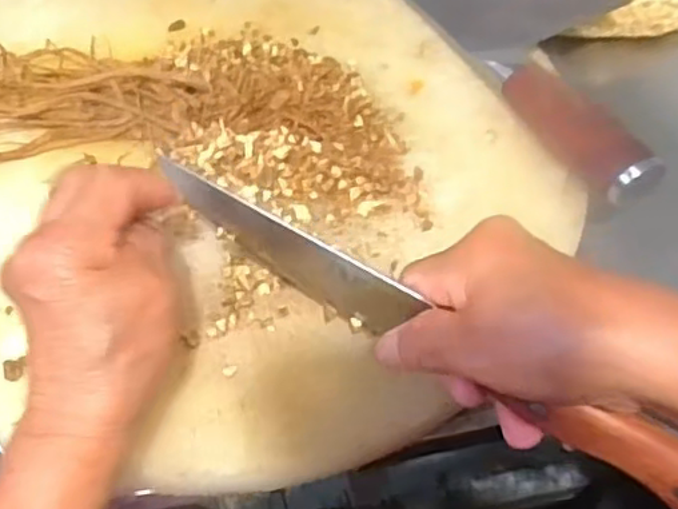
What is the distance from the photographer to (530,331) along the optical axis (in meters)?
0.282

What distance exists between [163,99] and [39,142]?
75 millimetres

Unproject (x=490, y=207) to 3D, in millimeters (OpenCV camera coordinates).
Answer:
(74, -24, 419)

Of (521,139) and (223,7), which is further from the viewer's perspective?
(223,7)

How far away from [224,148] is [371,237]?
9.2 cm

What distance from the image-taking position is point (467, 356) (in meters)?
0.298

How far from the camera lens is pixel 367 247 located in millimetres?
397

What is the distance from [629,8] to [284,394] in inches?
13.66

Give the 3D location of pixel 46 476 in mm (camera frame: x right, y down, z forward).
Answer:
(-105, 79, 259)

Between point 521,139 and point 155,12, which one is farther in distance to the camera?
point 155,12

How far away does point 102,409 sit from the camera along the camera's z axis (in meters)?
0.267

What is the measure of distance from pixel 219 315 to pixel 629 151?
22.2 cm

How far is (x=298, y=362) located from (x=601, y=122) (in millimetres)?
203

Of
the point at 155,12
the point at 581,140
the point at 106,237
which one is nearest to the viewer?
the point at 106,237

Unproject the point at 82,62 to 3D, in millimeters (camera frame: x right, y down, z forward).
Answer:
(-159, -118, 453)

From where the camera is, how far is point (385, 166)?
41.7cm

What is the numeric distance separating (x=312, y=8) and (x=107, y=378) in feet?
1.043

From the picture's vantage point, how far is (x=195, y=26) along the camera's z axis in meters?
0.485

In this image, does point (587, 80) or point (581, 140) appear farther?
point (587, 80)

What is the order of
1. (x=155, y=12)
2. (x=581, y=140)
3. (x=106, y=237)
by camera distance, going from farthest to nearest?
(x=155, y=12) → (x=581, y=140) → (x=106, y=237)

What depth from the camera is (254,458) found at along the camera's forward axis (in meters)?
0.332

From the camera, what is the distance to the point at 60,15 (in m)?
0.483

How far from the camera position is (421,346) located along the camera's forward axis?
0.313m
